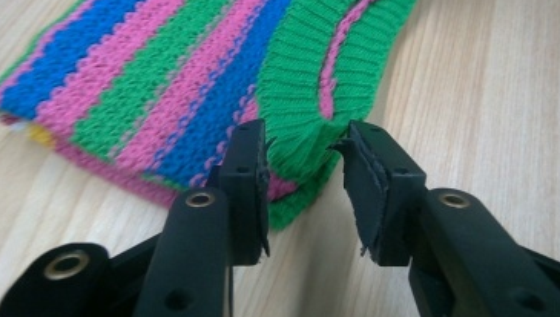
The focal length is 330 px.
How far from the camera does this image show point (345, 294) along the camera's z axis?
4.09 inches

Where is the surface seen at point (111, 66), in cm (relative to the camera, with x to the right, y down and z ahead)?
(-5.9, -3.2, 11.5)

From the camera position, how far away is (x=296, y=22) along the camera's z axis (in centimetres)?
13.4

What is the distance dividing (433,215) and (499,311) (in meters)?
0.023

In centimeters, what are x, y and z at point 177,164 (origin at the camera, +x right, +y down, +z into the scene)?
(-3.2, 0.2, 10.3)

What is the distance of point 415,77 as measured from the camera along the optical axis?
13.8 centimetres

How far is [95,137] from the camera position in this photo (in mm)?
116

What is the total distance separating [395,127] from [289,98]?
44mm

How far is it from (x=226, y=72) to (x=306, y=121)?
3.4 centimetres

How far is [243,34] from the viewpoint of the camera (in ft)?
0.415

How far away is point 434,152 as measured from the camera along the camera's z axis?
122mm

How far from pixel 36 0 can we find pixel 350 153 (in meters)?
0.194

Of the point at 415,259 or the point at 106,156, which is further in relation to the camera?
the point at 106,156

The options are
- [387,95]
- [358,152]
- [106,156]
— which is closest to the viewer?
[358,152]

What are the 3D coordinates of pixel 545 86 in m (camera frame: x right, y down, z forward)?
(0.107, -0.029, 0.132)

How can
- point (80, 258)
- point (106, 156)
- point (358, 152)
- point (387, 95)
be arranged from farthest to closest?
point (387, 95), point (106, 156), point (358, 152), point (80, 258)

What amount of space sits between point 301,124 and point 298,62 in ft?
0.096

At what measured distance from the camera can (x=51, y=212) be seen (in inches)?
4.83

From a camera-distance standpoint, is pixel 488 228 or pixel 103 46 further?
pixel 103 46

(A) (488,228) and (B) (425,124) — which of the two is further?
(B) (425,124)

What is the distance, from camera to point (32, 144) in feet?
0.446

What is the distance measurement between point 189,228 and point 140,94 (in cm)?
6.7

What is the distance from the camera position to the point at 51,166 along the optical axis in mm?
131
